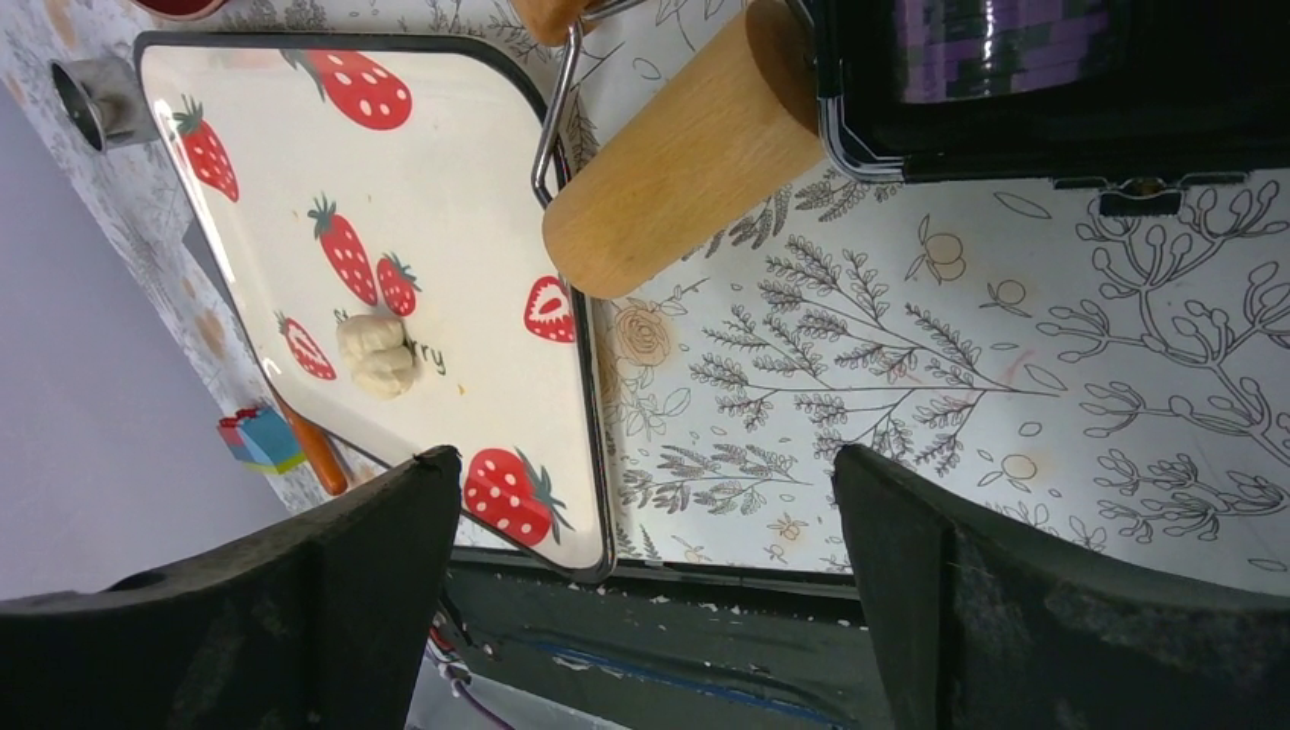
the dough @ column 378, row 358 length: 1.9 in
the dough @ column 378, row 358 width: 1.3 in
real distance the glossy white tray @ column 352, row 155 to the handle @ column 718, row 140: 9.3 in
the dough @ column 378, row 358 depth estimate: 14.1 in
